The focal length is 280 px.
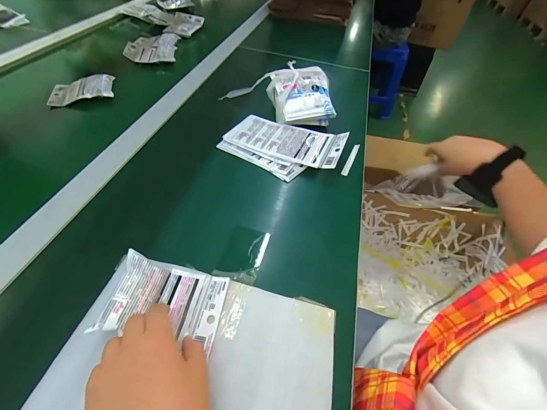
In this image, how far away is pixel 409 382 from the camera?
0.940 feet

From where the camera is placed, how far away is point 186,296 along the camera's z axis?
33.1 cm

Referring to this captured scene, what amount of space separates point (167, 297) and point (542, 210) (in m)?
0.595

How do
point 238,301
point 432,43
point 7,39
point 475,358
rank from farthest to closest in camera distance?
point 432,43 > point 7,39 > point 238,301 > point 475,358

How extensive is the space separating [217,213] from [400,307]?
0.683 m

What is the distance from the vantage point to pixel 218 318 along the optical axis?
315mm

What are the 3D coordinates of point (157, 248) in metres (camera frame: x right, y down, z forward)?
(-0.270, 0.100, 0.656)

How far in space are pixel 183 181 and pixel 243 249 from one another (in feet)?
0.679

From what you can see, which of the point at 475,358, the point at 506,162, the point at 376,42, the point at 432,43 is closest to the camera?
the point at 475,358

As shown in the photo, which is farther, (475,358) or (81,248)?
(81,248)

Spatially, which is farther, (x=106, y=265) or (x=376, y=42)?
(x=376, y=42)

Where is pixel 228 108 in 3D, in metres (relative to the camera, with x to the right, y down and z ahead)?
(-0.111, -0.238, 0.692)

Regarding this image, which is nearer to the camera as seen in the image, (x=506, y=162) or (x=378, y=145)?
(x=506, y=162)

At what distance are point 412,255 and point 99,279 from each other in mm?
1043

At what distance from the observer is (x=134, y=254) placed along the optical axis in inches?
12.54

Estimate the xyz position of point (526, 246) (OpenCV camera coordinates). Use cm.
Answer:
(46.1, 7.6, 52.2)

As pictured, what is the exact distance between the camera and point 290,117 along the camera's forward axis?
0.559 metres

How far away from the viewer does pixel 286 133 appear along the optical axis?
0.554 m

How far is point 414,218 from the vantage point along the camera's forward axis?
984 millimetres

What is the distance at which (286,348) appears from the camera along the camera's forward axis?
12.25 inches

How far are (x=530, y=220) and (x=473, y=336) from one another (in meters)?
0.380

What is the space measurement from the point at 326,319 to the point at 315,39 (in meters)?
1.128

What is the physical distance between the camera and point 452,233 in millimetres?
986
